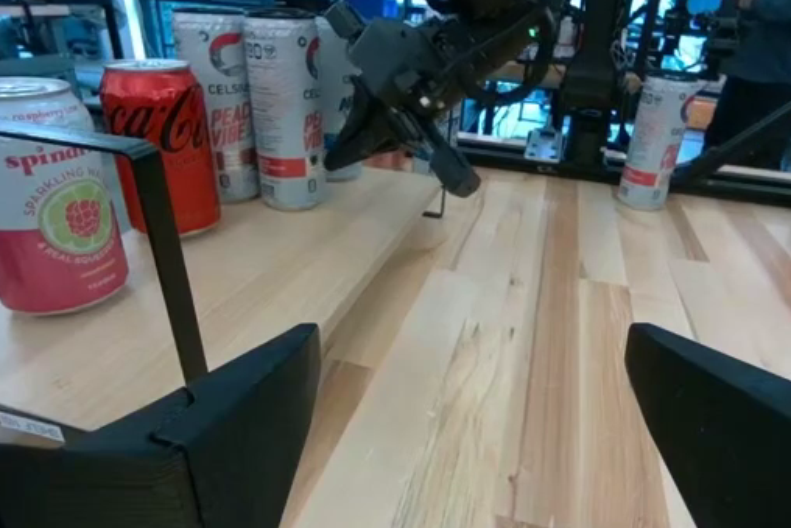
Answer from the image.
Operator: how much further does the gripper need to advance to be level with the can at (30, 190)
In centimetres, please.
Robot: 13.9 centimetres
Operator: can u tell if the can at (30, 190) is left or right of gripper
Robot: left
